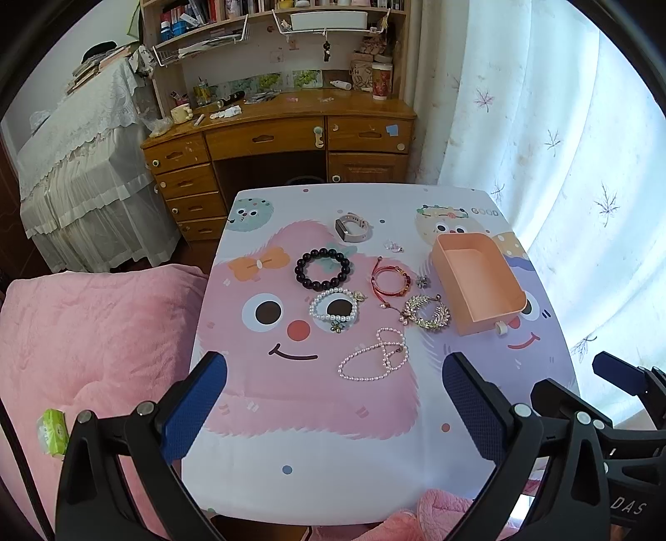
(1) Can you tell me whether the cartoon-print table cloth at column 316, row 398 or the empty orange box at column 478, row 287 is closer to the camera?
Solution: The cartoon-print table cloth
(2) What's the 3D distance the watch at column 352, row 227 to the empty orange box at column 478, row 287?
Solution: ~26.8 cm
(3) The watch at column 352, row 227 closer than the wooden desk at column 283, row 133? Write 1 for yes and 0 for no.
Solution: 1
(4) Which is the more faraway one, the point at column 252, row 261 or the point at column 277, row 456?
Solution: The point at column 252, row 261
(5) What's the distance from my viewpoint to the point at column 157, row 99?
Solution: ~80.8 cm
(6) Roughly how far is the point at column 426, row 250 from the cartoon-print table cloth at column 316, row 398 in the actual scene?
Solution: ~33.0 cm
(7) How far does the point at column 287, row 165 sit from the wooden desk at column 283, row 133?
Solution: ~30.0 cm
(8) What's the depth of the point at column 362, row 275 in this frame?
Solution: ~43.3 cm
